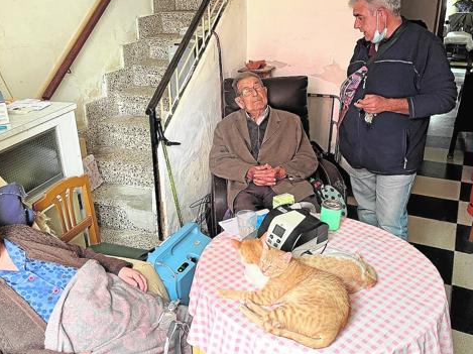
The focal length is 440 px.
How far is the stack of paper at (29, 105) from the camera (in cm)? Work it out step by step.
Edges: (7, 104), (50, 104)
Real size: about 22.4 cm
Size in pixels = 50 - 7 = 43 px
Distance = focal length * real size / size in pixels = 440 * 22.4 / 43 = 229.2 cm
